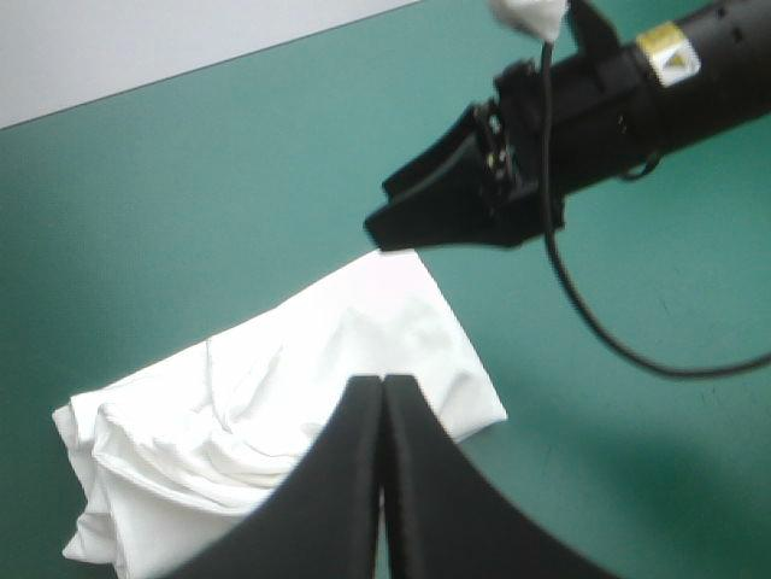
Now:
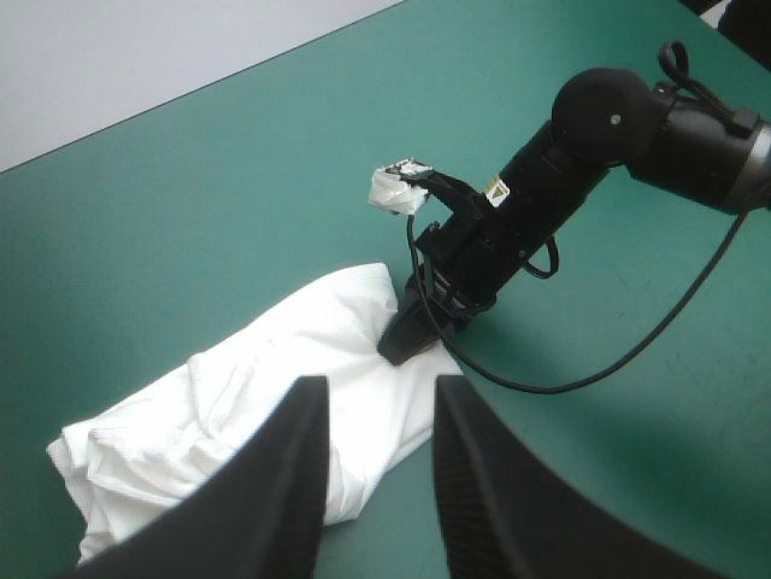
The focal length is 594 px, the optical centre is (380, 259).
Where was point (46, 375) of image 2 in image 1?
[59, 337]
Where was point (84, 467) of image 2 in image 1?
[90, 442]
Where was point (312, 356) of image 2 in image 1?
[339, 354]
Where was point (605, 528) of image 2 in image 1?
on the gripper
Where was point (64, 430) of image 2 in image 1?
[72, 398]
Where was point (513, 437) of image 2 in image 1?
on the gripper
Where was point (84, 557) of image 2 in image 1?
[81, 535]
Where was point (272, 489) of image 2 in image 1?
on the gripper
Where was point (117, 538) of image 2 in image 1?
[118, 522]
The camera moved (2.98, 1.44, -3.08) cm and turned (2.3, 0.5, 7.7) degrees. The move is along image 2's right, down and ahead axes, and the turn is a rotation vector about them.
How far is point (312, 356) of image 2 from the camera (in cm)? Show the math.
Match in image 1: (339, 354)
Lens distortion: small
Corrected for the turn = (339, 354) rotated by (-2.3, -0.5, -7.7) degrees = (348, 384)
Disparity in x = 348 - 312 = 36 px
Pixels from centre = 348 - 380 = -32 px
Depth = (focal length * move right - pixels from centre * move ahead) / disparity = (594 * 2.98 - (-32) * (-3.08)) / 36 = (1770.12 - 98.56) / 36 = 1671.56 / 36 = 46.4 cm
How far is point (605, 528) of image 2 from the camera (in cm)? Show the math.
Match in image 1: it moves with the camera, so can't triangulate
Depth ≈ 6.8 cm
